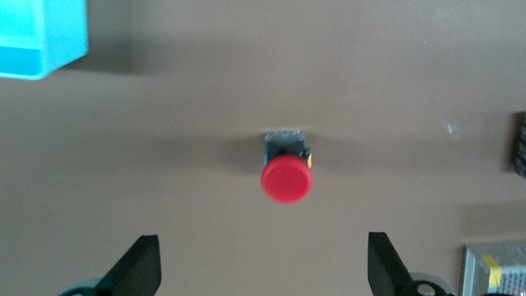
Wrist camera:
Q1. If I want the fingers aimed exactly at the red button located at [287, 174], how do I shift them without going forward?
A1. 1.0 cm right / 0.3 cm up

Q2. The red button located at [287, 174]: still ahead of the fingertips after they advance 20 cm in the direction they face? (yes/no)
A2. No

